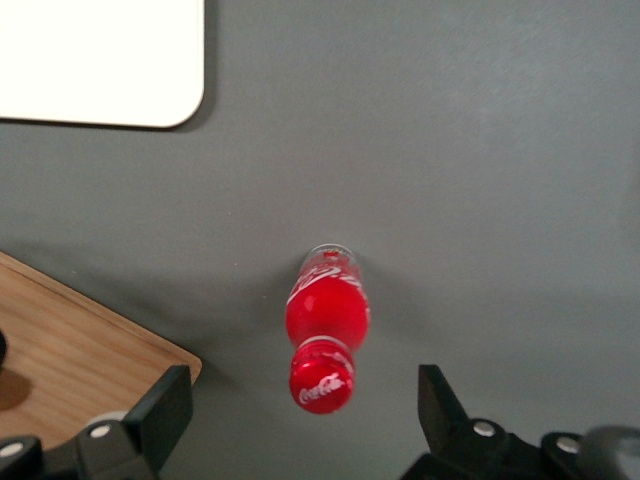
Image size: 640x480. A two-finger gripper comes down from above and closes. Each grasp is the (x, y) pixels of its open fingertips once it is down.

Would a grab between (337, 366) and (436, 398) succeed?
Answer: No

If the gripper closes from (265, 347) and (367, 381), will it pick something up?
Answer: Yes

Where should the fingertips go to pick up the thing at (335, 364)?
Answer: [[272, 354], [373, 357]]

